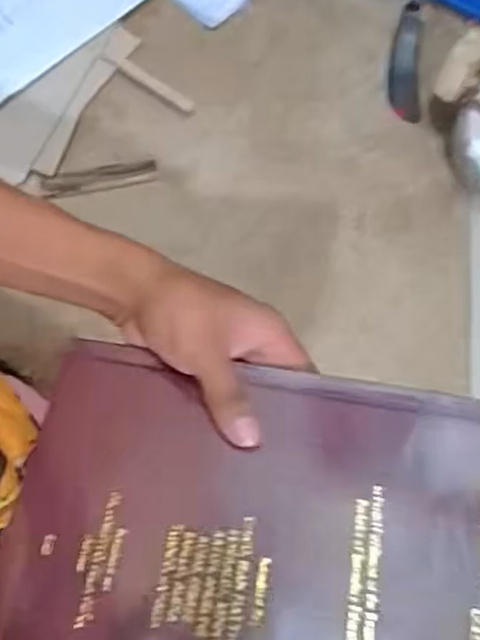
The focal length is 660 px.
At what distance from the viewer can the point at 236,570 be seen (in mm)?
326

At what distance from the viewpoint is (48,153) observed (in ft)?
2.287

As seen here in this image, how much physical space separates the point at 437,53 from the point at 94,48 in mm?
384

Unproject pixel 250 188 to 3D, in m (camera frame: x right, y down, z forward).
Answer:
(0.008, -0.144, 0.704)

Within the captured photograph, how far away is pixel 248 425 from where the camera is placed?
0.353 meters

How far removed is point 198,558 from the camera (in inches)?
12.95

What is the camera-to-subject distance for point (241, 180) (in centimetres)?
70.5

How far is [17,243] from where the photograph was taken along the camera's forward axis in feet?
1.210

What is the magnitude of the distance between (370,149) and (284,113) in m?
0.103

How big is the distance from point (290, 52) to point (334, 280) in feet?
0.893

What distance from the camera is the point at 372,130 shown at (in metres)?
0.737

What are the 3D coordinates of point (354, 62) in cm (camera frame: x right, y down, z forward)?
(12.6, -29.6, 74.9)

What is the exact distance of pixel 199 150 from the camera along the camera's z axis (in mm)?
714

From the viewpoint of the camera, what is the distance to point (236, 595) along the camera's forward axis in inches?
12.64

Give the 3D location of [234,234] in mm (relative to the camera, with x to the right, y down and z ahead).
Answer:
(-10, -93, 696)
